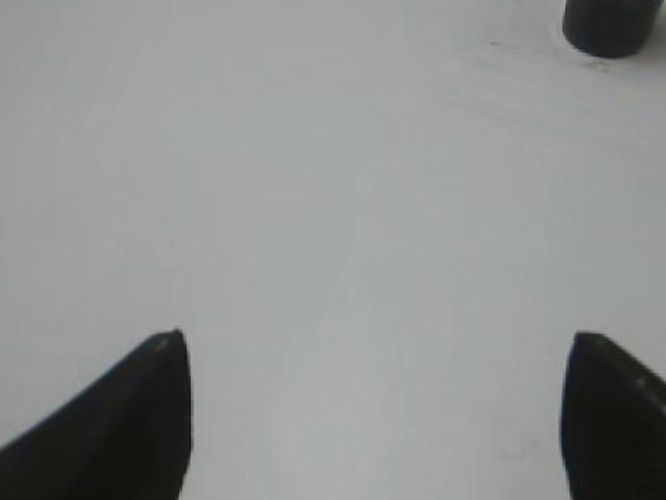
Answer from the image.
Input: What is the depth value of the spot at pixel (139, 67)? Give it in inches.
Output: ~18.9 in
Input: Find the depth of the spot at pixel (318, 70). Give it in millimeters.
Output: ~470 mm
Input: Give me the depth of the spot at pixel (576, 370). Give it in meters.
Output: ~0.112 m
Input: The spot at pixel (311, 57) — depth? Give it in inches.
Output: ~18.8 in
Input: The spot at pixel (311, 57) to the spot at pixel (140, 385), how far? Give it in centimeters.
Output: ~40.7 cm
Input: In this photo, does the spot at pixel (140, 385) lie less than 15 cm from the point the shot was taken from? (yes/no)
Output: yes
